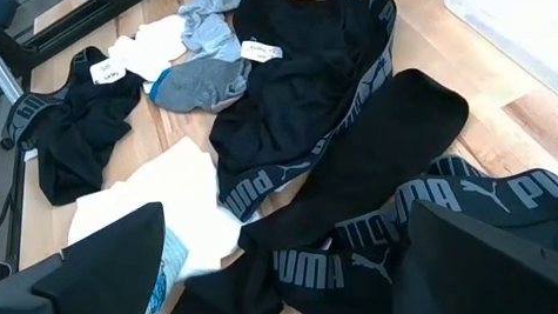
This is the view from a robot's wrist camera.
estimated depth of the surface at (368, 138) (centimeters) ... 36.0
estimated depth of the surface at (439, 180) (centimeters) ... 25.4
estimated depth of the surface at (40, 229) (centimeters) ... 46.3
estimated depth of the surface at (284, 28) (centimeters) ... 46.7
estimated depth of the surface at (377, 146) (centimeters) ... 35.3
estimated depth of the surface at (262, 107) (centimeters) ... 38.9
